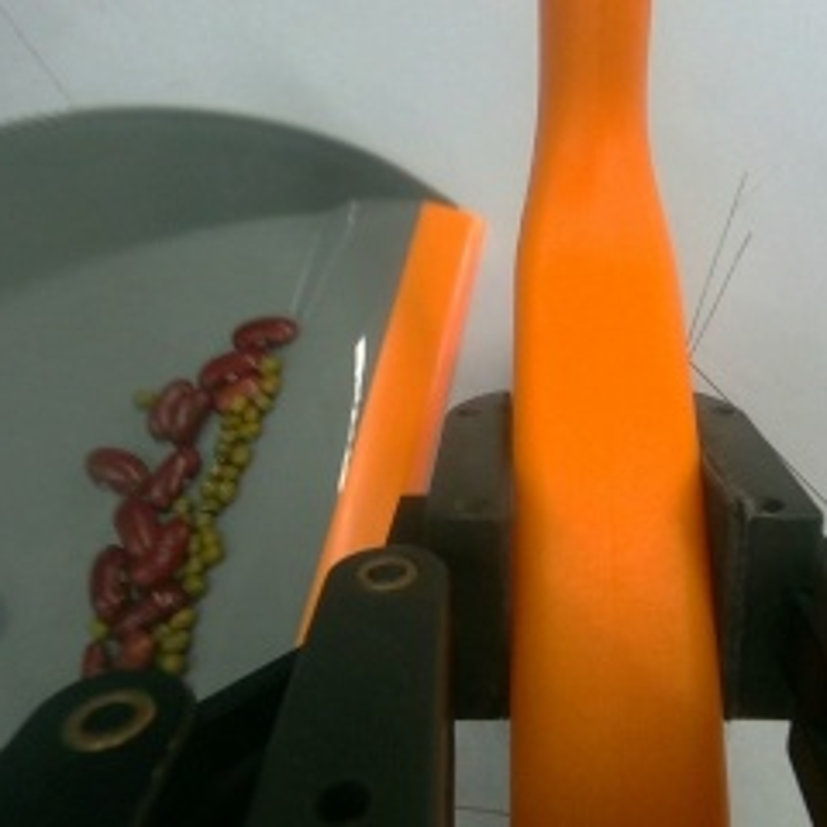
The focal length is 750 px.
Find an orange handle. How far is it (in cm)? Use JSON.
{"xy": [618, 680], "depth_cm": 7.6}
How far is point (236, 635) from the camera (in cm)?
15.6
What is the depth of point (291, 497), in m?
0.169
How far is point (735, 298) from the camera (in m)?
0.187
